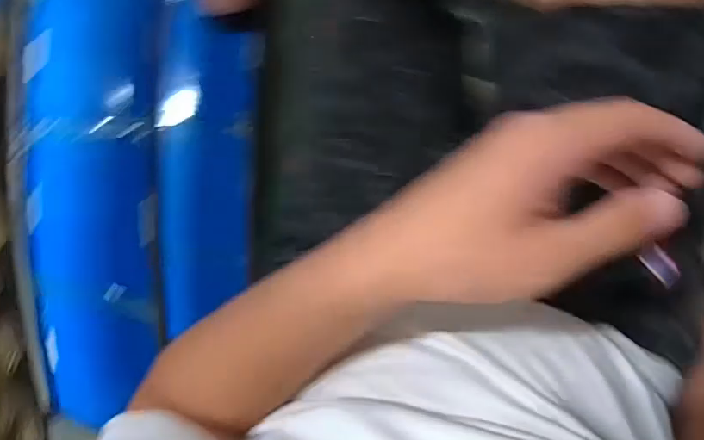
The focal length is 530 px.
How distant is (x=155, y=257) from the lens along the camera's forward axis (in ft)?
2.524

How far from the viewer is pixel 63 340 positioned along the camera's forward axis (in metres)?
0.925

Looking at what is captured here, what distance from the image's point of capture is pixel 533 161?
0.215 meters

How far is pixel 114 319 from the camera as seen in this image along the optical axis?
91.4cm

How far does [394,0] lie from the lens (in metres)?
0.460

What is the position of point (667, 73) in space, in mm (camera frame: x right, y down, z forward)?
(205, -102, 295)

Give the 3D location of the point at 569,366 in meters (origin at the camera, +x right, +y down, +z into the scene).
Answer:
(0.137, 0.091, 0.304)

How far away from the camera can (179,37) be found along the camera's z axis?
2.352 feet

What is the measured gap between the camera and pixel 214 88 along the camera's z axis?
1.123m

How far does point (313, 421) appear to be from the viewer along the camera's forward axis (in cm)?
27.8

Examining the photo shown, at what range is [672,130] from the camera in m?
0.210
